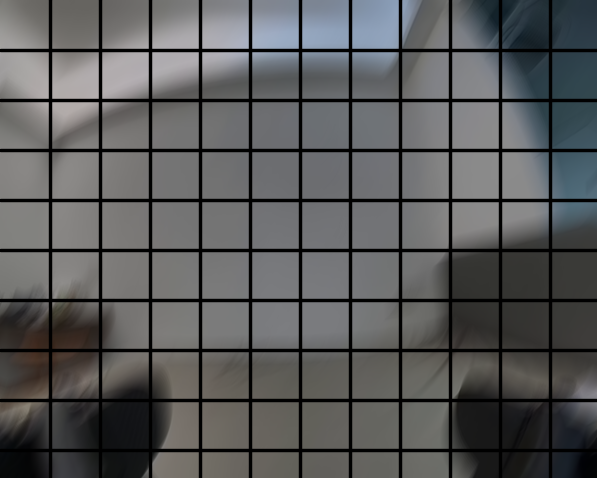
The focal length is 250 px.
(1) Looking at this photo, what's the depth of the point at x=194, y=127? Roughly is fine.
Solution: around 5 ft
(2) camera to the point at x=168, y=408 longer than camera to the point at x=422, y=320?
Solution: no
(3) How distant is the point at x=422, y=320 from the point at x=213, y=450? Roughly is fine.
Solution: around 4 ft
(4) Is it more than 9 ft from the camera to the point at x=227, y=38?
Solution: no
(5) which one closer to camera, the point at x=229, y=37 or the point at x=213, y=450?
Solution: the point at x=213, y=450
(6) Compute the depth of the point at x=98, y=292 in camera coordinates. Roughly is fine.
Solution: around 5 ft
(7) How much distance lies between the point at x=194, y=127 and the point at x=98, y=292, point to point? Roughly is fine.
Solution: around 5 ft
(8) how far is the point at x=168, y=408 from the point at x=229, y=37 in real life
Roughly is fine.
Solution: around 8 ft
